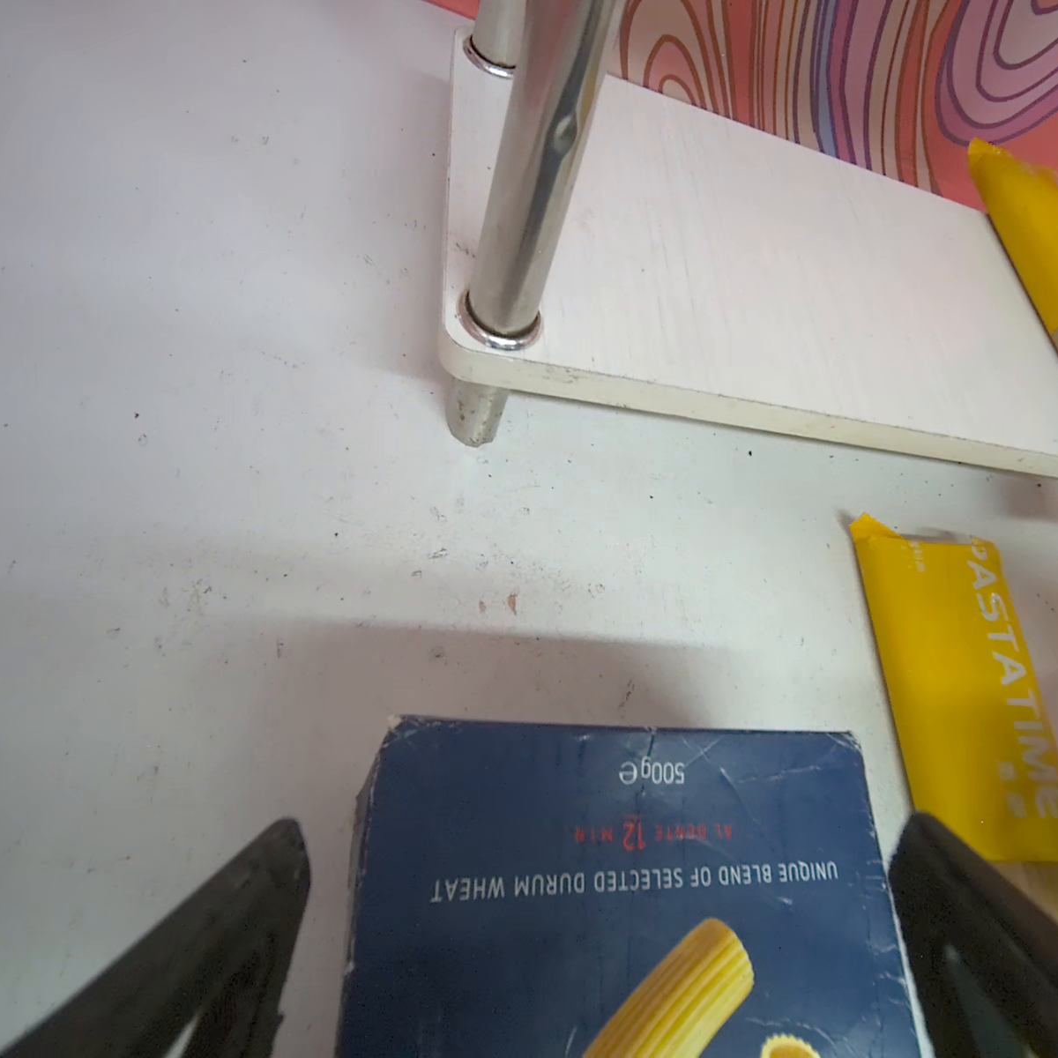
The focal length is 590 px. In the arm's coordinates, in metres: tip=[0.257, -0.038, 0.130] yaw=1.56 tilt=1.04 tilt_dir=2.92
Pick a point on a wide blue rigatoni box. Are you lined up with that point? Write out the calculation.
Wide blue rigatoni box: at (617, 890)
Going straight down, the gripper lands at: (513, 873)
Gap right in the image ≈ 0.026 m
Gap up in the image ≈ -0.003 m
Image right, in the arm's axes = (cos(yaw), sin(yaw)) = (cos(1.56), sin(1.56)) = (0.011, 1.000)
Image up, in the arm's axes = (-sin(yaw), cos(yaw)) = (-1.000, 0.011)
Move = gap right × image right + gap up × image up = 0.026 × (0.011, 1.000) + (-0.003) × (-1.000, 0.011) = (0.003, 0.026) m
New position = tip + move = (0.257, -0.038) + (0.003, 0.026) = (0.260, -0.012) m
Distance to move = √(0.003² + 0.026²) = 0.026 m
Lined up (within 0.02 m)? 0.026 ≥ 0.02, so no
